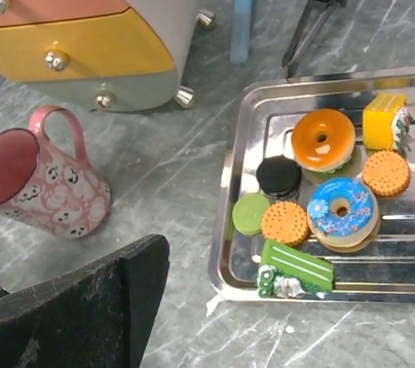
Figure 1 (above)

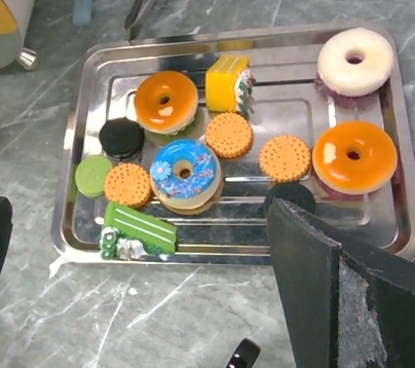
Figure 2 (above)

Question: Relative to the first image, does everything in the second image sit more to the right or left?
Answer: Left.

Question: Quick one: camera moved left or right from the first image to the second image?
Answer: Right.

